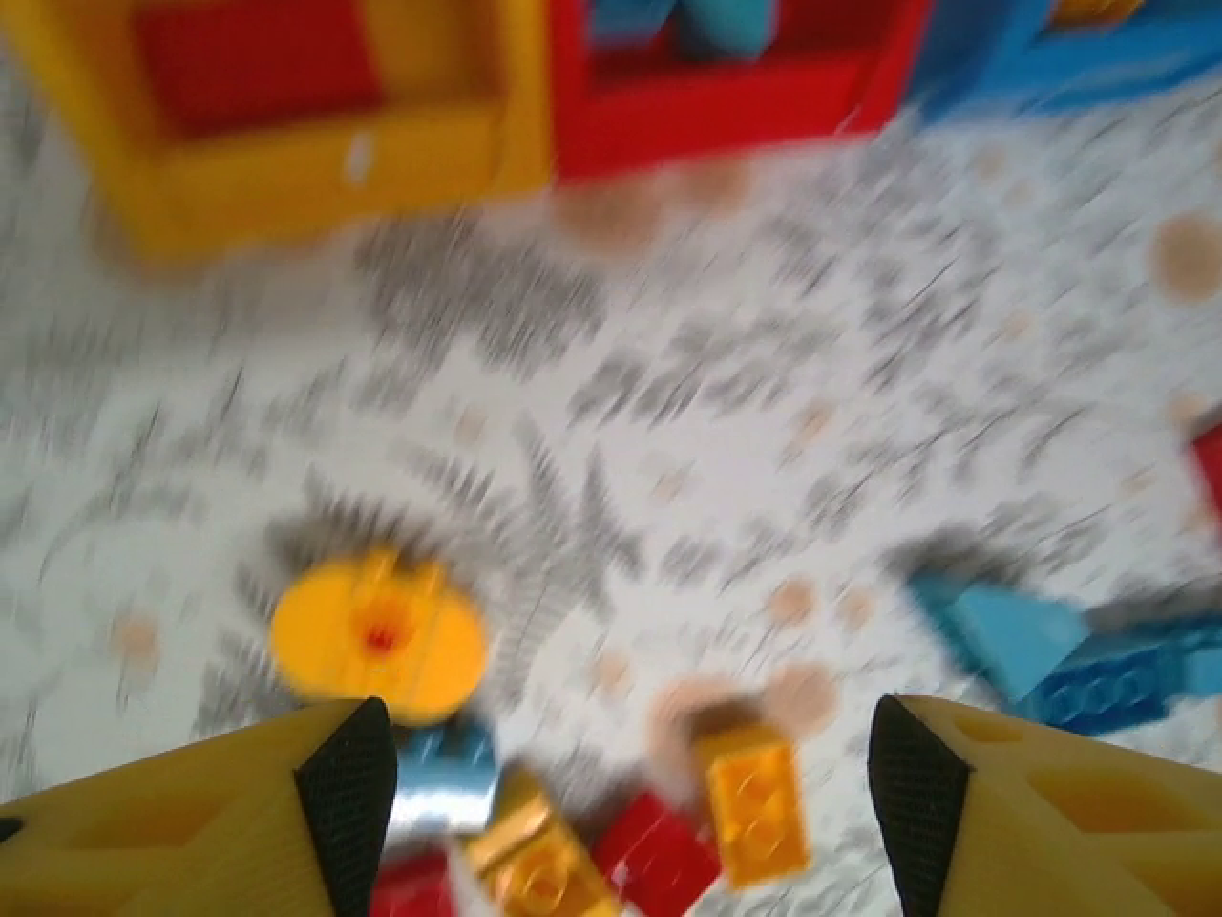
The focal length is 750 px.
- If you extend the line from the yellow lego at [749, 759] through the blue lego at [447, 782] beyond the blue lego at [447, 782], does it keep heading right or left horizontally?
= left
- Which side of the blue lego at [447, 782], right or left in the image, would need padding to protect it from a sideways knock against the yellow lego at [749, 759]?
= right
